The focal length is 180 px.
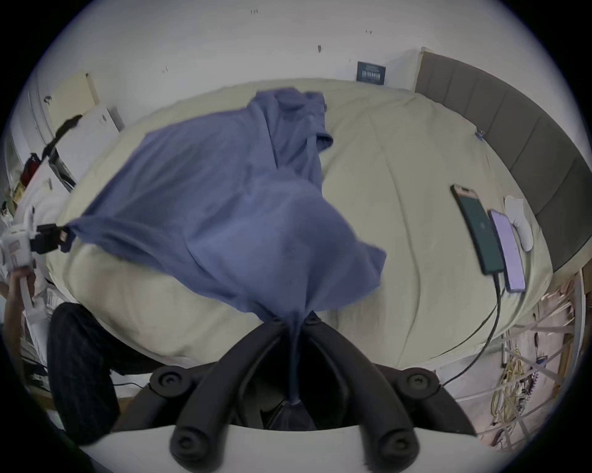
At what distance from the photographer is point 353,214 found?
0.20m

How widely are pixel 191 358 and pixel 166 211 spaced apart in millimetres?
202

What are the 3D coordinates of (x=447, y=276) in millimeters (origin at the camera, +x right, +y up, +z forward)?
(179, -47, 152)

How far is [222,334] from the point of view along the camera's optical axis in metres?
0.14

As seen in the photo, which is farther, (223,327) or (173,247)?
(173,247)

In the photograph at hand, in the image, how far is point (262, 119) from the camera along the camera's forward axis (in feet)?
0.93

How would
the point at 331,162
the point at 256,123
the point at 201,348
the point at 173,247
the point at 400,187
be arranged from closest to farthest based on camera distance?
the point at 201,348 < the point at 173,247 < the point at 400,187 < the point at 331,162 < the point at 256,123

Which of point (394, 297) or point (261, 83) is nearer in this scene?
point (394, 297)

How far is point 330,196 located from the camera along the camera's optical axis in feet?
0.71

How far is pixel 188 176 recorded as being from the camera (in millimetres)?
245

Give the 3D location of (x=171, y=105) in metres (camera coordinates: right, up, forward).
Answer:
(-0.807, 0.850, 0.722)

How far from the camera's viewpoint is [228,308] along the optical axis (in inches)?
6.19

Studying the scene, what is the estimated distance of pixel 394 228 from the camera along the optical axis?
7.45 inches

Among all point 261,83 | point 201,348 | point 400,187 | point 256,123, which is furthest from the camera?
point 261,83

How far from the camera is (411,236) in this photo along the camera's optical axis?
0.18 metres

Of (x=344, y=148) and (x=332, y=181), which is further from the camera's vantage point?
(x=344, y=148)

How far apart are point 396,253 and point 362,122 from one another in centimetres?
31.4

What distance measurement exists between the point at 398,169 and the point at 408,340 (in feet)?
0.80

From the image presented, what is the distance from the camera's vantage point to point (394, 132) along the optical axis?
0.30m

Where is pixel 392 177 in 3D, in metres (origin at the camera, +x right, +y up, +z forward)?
(0.147, 0.090, 0.231)

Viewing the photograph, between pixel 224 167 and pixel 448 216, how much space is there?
1.138 feet

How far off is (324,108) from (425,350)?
47.3 centimetres

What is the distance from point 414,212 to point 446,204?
76 millimetres
